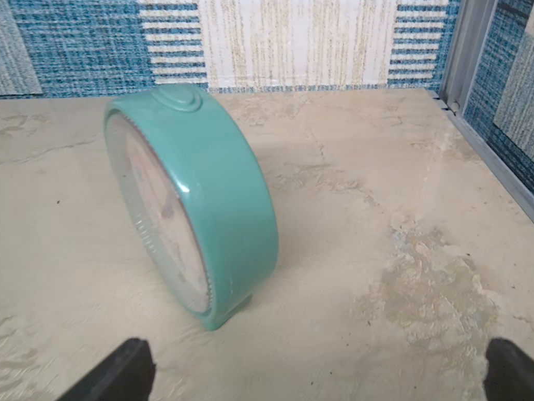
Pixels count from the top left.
Compared with the fingertips, the teal clock sits off to the side by 5.7 centimeters to the left.
In the gripper's forward direction, the gap from the tips to the teal clock measures 7.2 centimeters.
Relative to where the jaws point in the wrist view, the teal clock is 1.1 centimeters up.
